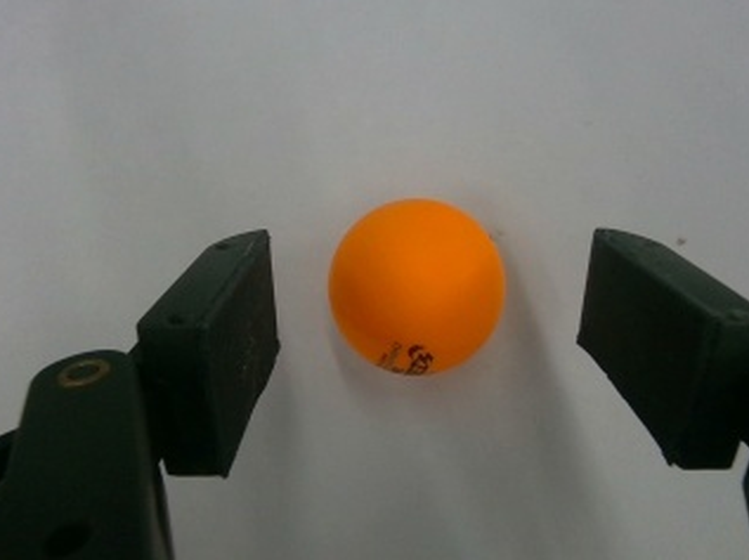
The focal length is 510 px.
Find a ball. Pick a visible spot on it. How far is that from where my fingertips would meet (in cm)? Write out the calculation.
Where the fingertips would meet: pixel (434, 315), depth ≈ 11.2 cm
Ball: pixel (414, 287), depth ≈ 10.3 cm
Forward = object depth - fingertip depth = 10.3 - 11.2 = -0.9 cm
Right of the fingertips ≈ -0.5 cm
Down from the fingertips ≈ -0.6 cm
Straight-line distance = √(forward² + right² + down²) = √((-0.9)² + (-0.5)² + (-0.6)²) = 1.2 cm
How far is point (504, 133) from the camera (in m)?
0.144
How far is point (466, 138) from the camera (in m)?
0.144
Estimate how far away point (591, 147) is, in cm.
14.2
